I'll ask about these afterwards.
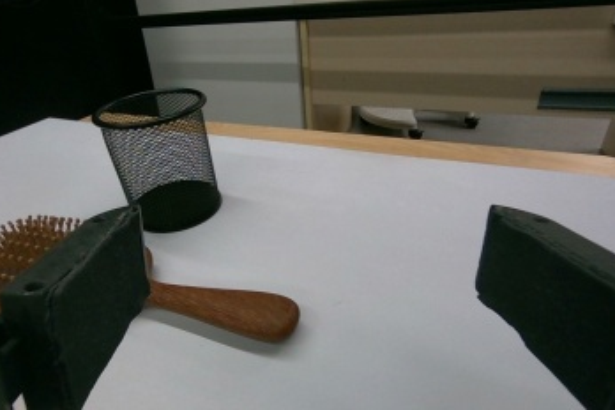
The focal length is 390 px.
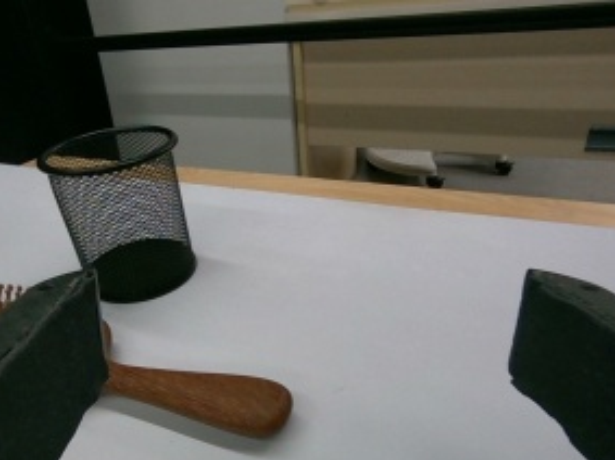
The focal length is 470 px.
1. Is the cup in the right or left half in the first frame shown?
Left.
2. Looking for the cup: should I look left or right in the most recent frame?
Left.
